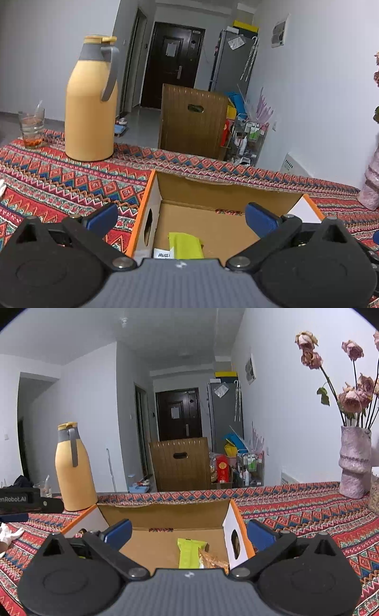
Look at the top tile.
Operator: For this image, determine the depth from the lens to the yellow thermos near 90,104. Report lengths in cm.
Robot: 40.8 cm, roughly.
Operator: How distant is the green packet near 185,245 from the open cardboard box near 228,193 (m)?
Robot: Roughly 0.161 m in a straight line.
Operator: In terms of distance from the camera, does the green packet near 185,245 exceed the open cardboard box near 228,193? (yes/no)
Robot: No
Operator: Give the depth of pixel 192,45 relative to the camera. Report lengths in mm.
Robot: 4192 mm, roughly.
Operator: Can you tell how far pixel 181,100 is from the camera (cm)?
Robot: Depth: 107.7 cm.
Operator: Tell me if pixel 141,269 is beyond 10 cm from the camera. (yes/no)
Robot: No
